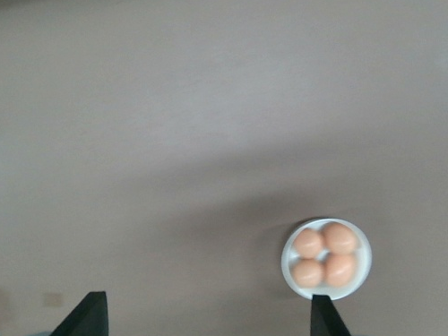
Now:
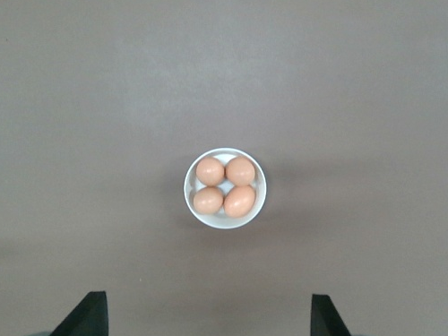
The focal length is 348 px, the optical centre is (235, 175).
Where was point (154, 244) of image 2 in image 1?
[251, 320]
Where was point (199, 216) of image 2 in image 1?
[298, 290]
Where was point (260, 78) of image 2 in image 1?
[346, 140]
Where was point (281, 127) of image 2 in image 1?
[372, 187]
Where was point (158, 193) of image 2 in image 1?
[250, 268]
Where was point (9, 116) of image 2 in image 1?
[92, 209]
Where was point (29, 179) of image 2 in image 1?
[117, 269]
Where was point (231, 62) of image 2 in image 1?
[315, 127]
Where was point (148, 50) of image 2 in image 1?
[228, 126]
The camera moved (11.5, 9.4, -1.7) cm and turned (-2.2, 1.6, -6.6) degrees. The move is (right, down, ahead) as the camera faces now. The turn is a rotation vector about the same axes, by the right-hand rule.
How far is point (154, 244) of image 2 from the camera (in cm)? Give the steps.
Match in image 1: (251, 320)
Lens distortion: small
Corrected for the turn = (251, 320) rotated by (2.2, -1.6, 6.6) degrees = (225, 305)
Shift in x = 225 - 154 = 71 px
Pixels from centre = 225 - 235 = -10 px
Depth = (focal length × move right - pixels from centre × move ahead) / shift = (348 × 11.5 - (-10) × (-1.7)) / 71 = (4002 - 17) / 71 = 3985 / 71 = 56.1 cm
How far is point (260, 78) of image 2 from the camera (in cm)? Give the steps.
Match in image 1: (346, 140)
Lens distortion: small
Corrected for the turn = (346, 140) rotated by (2.2, -1.6, 6.6) degrees = (340, 139)
Shift in x = 340 - 260 = 80 px
Pixels from centre = 340 - 235 = 105 px
Depth = (focal length × move right - pixels from centre × move ahead) / shift = (348 × 11.5 - 105 × (-1.7)) / 80 = (4002 - (-178.5)) / 80 = 4180.5 / 80 = 52.3 cm
